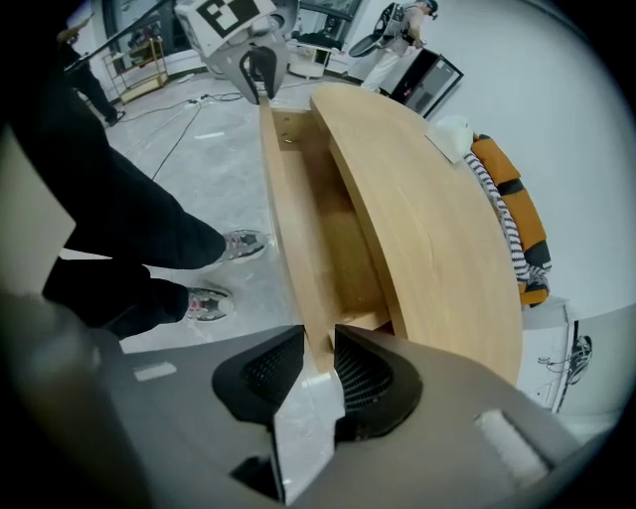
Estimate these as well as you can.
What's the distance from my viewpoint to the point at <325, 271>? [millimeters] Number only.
197
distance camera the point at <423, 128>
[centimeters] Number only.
26.8
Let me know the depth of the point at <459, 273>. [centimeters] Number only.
12.9
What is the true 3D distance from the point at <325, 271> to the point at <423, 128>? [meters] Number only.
0.427
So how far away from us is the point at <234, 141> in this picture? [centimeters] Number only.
62.3
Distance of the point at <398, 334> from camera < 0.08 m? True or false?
false
